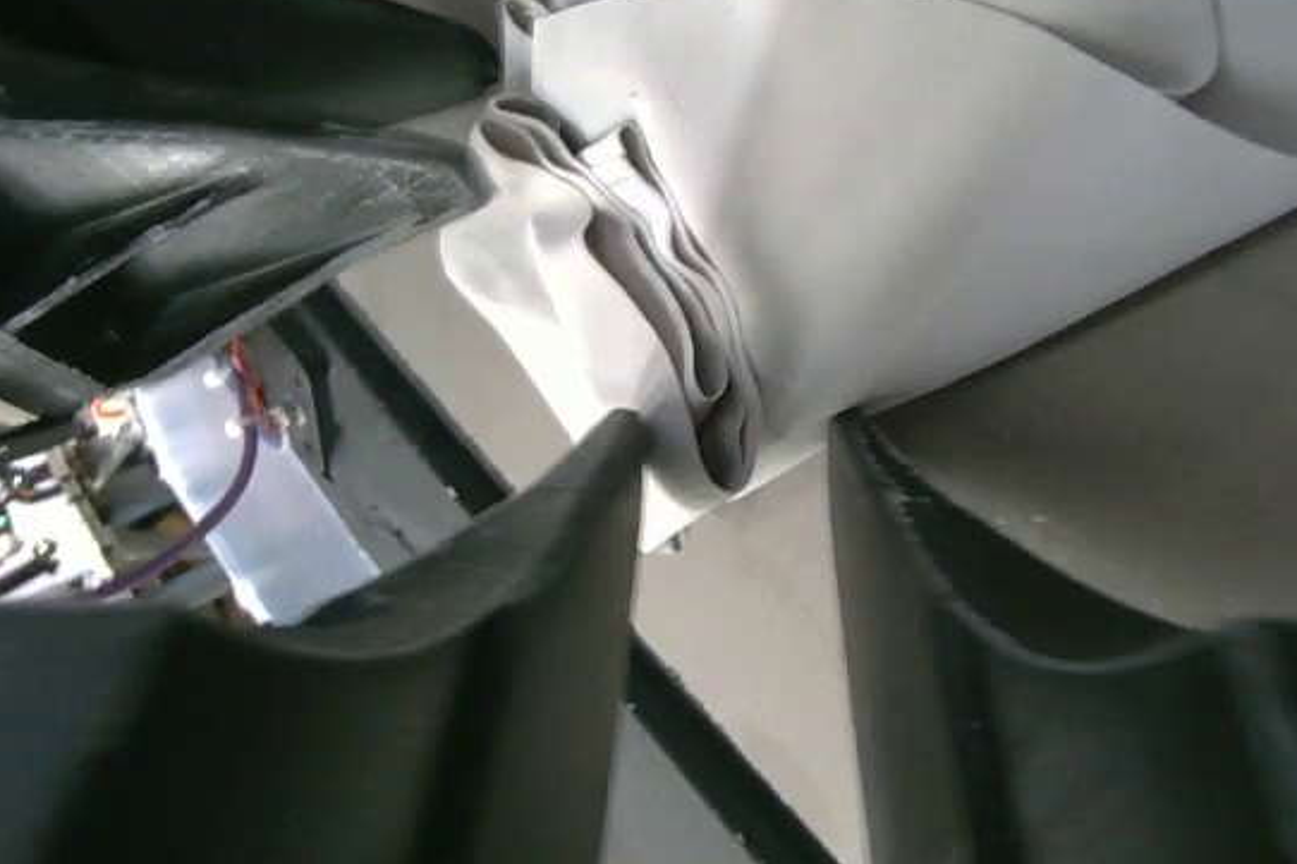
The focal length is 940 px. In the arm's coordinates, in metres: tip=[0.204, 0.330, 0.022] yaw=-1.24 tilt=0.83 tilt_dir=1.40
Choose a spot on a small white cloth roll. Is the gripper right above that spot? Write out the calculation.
Small white cloth roll: at (948, 27)
Spot straight below the gripper: (737, 427)
Gap right in the picture ≈ 0.028 m
Gap up in the picture ≈ 0.066 m
Picture right, in the arm's axes = (cos(yaw), sin(yaw)) = (cos(-1.24), sin(-1.24)) = (0.325, -0.946)
Picture up, in the arm's axes = (-sin(yaw), cos(yaw)) = (0.946, 0.325)
Move = gap right × picture right + gap up × picture up = 0.028 × (0.325, -0.946) + 0.066 × (0.946, 0.325) = (0.072, -0.005) m
New position = tip + move = (0.204, 0.330) + (0.072, -0.005) = (0.276, 0.325) m
Distance to move = √(0.072² + (-0.005)²) = 0.072 m
Lined up (within 0.02 m)? 0.072 ≥ 0.02, so no
